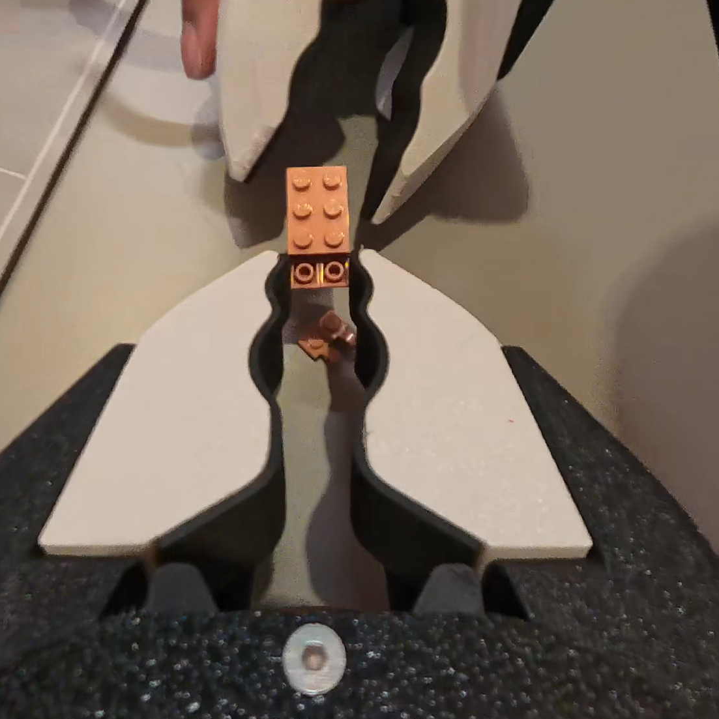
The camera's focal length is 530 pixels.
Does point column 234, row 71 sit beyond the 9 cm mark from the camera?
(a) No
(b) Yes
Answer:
b
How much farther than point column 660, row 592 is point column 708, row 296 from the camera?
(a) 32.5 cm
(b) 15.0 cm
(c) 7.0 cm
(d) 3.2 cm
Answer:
b
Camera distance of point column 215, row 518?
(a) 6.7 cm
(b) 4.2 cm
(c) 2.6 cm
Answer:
a
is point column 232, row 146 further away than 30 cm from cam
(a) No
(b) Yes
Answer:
a
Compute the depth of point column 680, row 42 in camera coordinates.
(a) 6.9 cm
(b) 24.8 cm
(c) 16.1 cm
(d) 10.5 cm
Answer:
b
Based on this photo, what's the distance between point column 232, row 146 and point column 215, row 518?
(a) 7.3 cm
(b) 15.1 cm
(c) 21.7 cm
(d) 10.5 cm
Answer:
d
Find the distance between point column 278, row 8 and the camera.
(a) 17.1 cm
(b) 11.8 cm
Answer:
b
